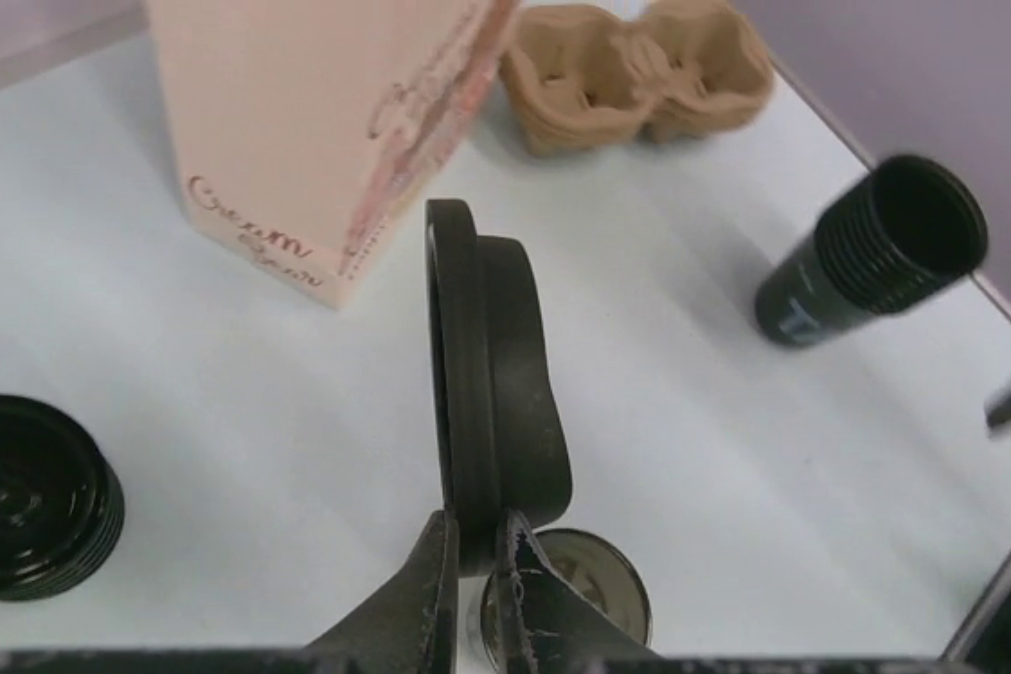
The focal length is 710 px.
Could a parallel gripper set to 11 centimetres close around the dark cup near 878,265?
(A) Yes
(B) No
A
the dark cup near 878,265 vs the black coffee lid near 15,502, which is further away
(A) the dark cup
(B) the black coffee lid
A
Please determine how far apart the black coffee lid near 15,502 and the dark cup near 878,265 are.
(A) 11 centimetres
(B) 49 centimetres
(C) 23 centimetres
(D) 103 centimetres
B
